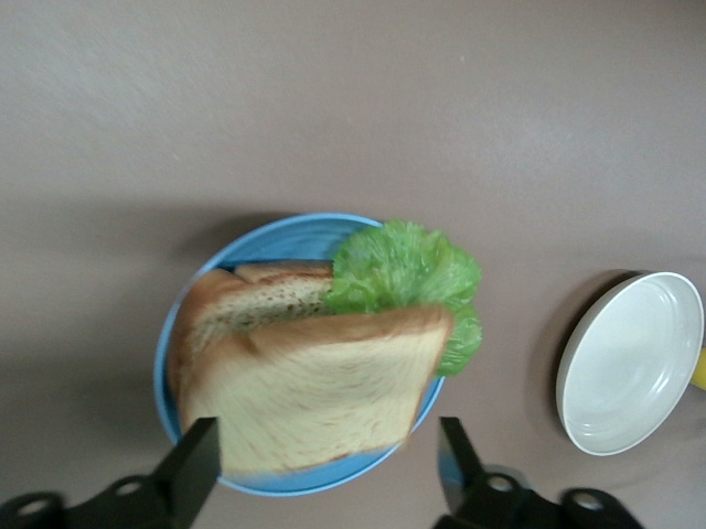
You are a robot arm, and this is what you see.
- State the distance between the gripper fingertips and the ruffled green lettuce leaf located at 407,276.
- approximately 12.5 centimeters
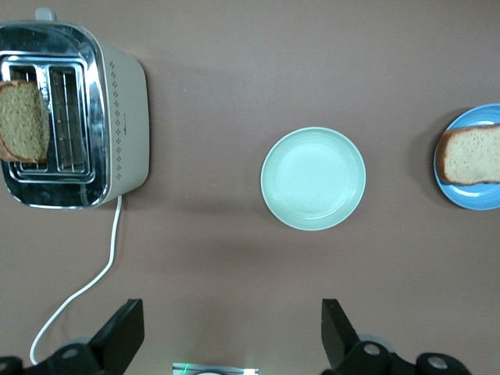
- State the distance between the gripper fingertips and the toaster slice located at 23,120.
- approximately 40.5 centimeters
